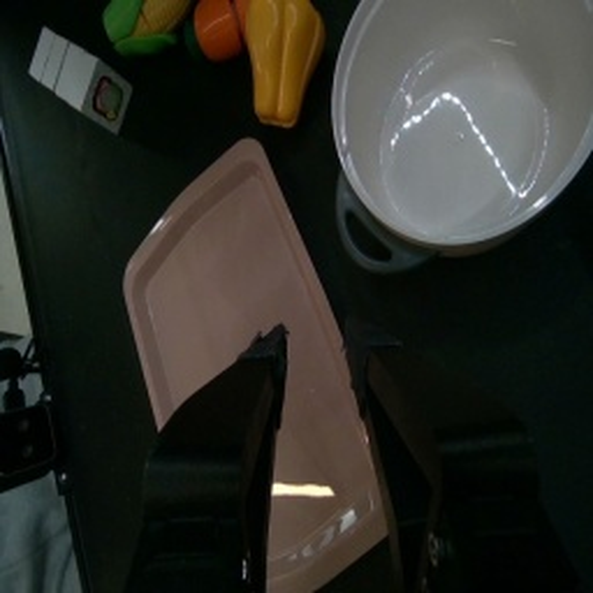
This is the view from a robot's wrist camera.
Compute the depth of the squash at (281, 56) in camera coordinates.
8.4 inches
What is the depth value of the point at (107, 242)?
13.0 inches
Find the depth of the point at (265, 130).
10.6 inches
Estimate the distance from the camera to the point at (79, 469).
12.3 inches
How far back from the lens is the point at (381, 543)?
8.0 inches
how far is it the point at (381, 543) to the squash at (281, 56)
8.6 inches
